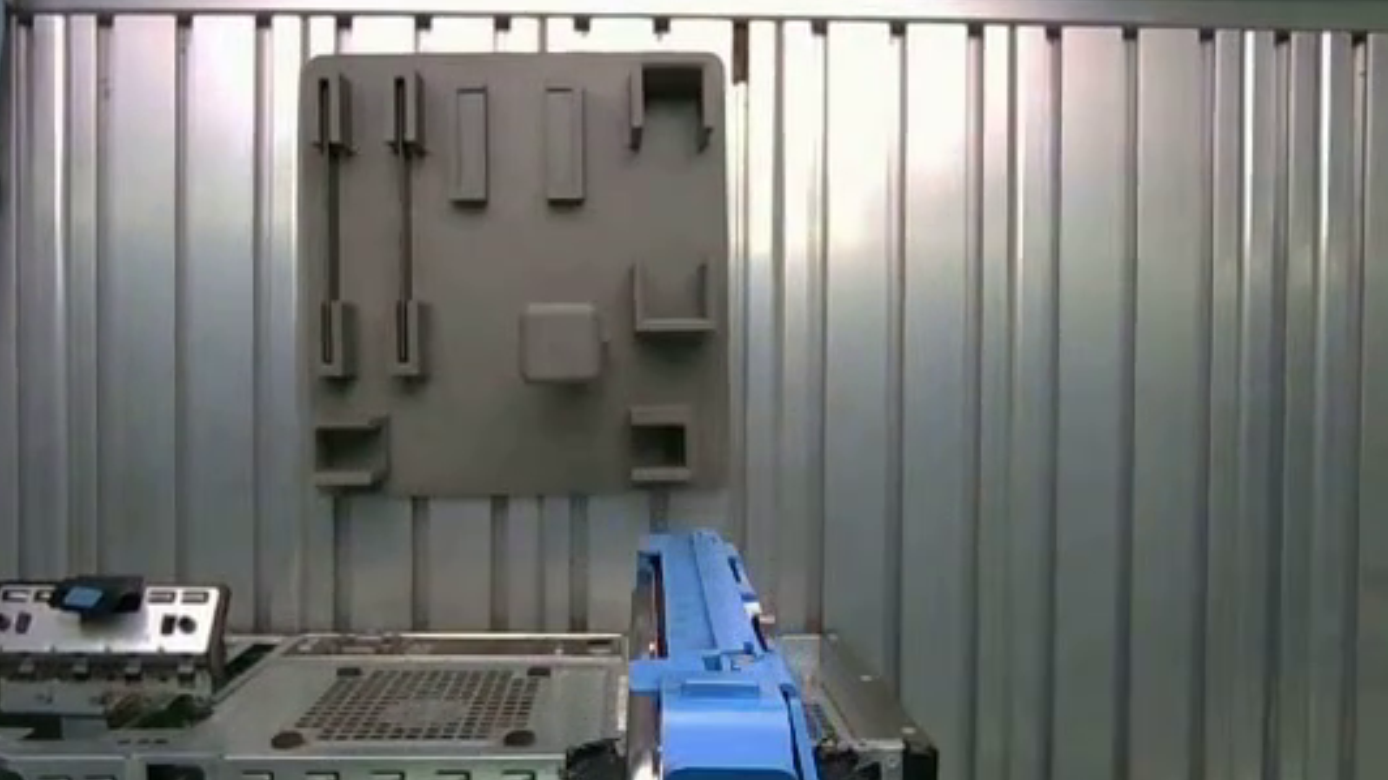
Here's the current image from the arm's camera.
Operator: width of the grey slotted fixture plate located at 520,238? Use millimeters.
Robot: About 205 mm.
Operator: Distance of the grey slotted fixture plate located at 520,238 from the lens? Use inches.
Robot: About 20.0 in.
